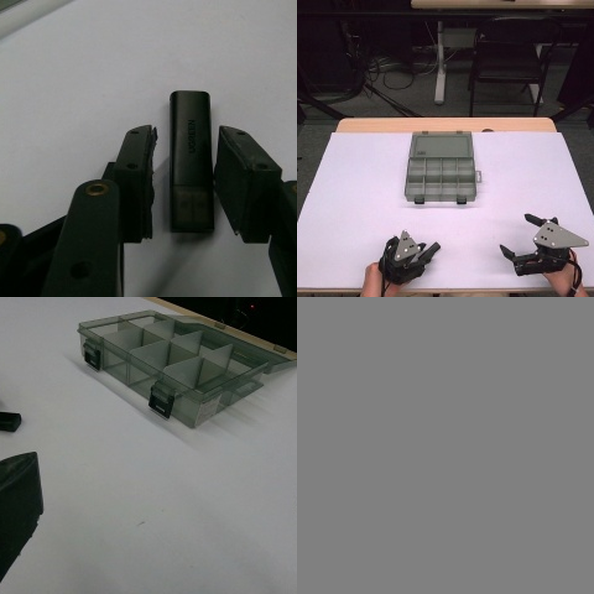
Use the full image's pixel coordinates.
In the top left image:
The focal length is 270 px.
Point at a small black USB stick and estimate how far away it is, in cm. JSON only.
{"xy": [191, 161], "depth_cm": 10.1}
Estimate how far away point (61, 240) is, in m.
0.054
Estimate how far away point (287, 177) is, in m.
0.114
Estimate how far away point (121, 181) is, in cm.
7.3
